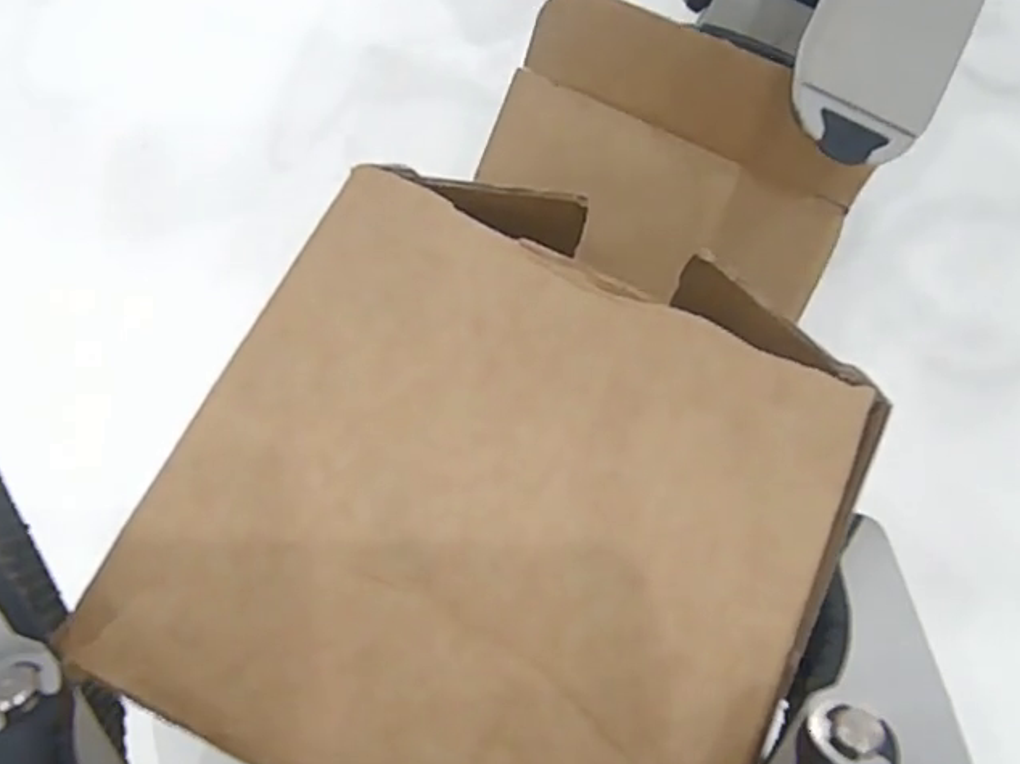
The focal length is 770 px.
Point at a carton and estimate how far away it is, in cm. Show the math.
Position in the image: (488, 570)
Edges: (211, 391), (780, 686)
Apparent size = sqrt((780 - 211)**2 + (686 - 391)**2) = 641 px
Actual size ~ 8.0 cm
Depth = focal length * actual size / apparent size = 770 * 8.0 / 641 = 9.6 cm
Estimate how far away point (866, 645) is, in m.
0.095
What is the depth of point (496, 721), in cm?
8.8
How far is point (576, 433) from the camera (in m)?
0.100
